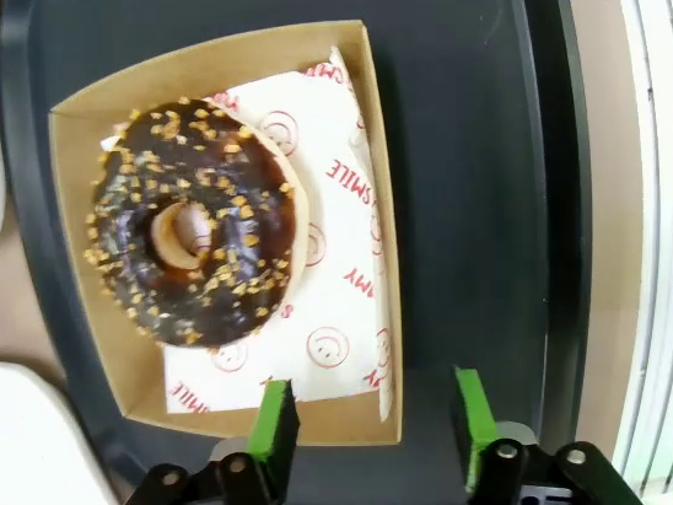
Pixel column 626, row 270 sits 150 mm from the camera.
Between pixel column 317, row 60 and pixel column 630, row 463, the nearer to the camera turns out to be pixel column 317, row 60.
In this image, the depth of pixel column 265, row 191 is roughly 135 mm.
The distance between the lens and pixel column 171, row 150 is 135 mm.
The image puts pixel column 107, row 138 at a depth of 165 mm.
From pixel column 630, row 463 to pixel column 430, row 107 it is 360 mm.
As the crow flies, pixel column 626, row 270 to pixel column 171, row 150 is 173 mm.
